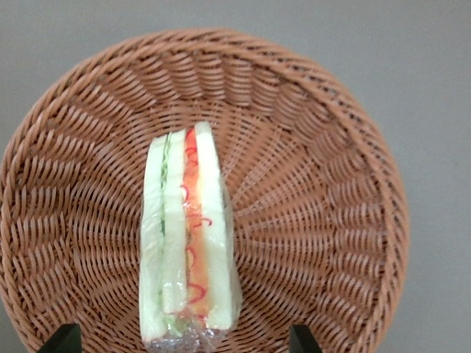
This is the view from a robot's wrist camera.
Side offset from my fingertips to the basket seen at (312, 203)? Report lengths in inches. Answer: Right: 3.5 inches
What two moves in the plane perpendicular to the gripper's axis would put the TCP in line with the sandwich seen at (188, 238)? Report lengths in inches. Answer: Left: 0.1 inches, up: 1.4 inches
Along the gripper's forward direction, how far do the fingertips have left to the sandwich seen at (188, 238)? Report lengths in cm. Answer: 3.6 centimetres
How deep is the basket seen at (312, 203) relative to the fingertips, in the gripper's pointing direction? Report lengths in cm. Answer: 12.1 centimetres
